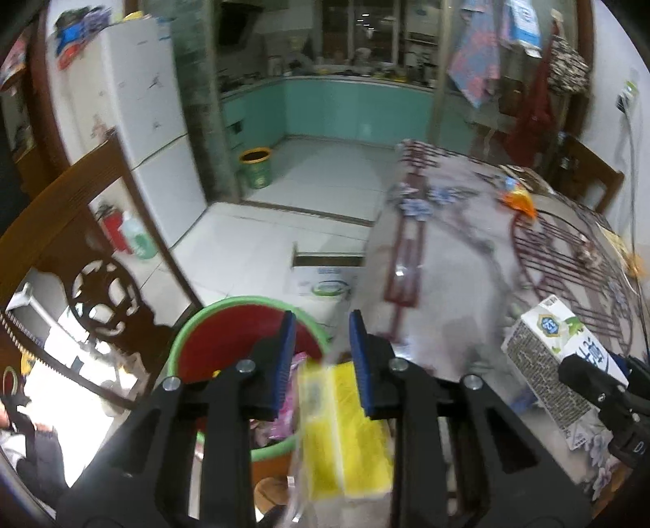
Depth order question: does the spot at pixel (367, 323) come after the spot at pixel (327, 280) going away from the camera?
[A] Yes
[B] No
[B] No

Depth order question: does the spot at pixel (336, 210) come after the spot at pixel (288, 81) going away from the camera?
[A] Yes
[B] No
[B] No

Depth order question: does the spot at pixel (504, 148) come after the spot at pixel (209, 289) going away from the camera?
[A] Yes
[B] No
[B] No

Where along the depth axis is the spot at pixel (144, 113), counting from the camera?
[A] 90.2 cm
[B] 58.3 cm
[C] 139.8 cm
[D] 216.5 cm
[A] 90.2 cm

